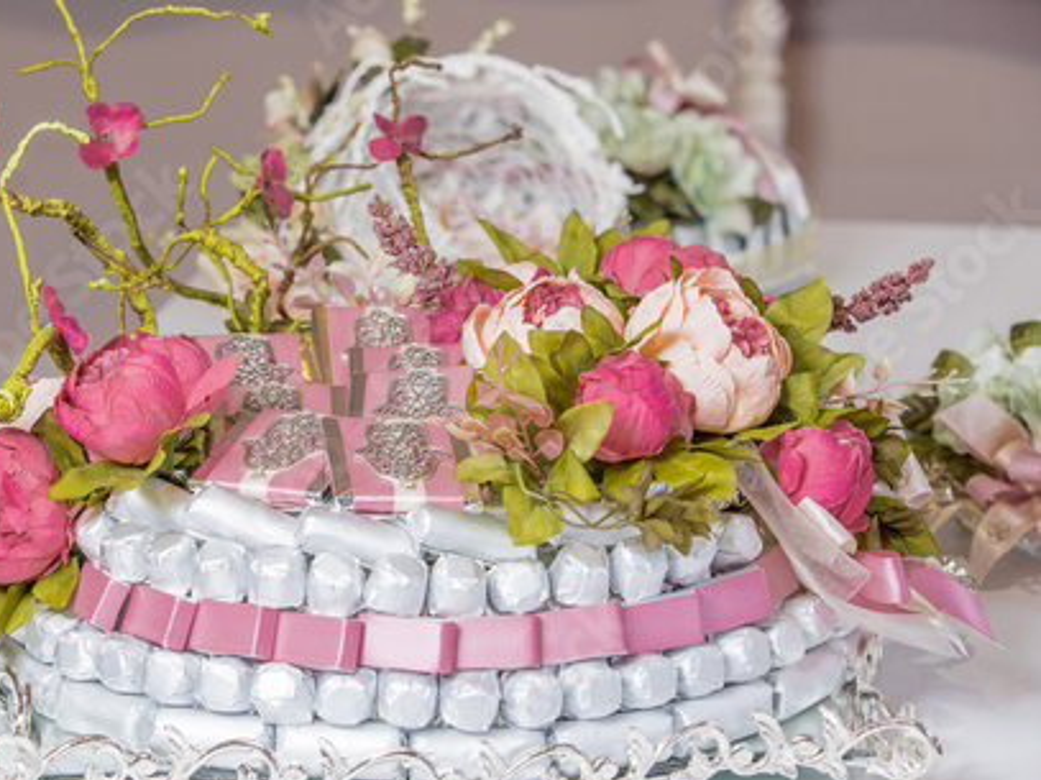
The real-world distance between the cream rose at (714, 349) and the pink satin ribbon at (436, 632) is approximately 0.174 metres.
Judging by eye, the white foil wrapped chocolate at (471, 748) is 0.895 metres from the camera.
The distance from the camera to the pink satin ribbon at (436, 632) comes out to 0.886 metres.
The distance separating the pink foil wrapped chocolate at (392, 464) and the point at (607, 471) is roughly 0.096 metres.
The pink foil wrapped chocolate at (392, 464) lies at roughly 0.933 metres from the camera.
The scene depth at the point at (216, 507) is 0.909 metres.
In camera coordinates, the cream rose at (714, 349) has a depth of 0.918 metres.
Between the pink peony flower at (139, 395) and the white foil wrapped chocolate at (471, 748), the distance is 0.211 metres.
